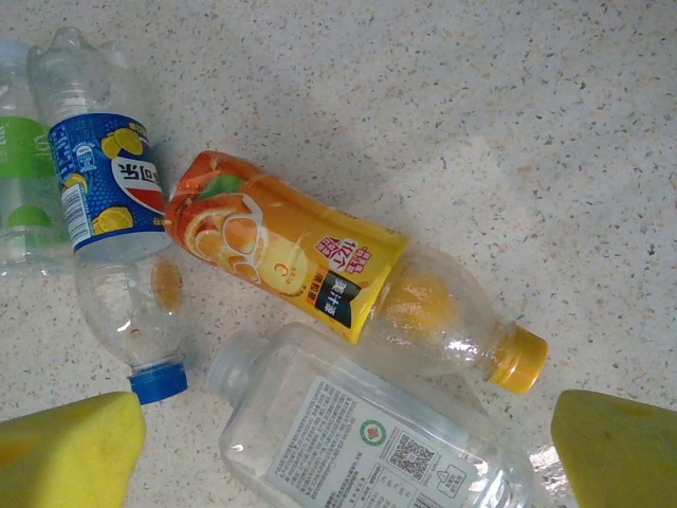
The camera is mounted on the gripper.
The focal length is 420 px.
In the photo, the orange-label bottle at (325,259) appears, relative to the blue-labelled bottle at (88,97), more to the right.
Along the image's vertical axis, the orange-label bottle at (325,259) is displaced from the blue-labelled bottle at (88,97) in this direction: down.
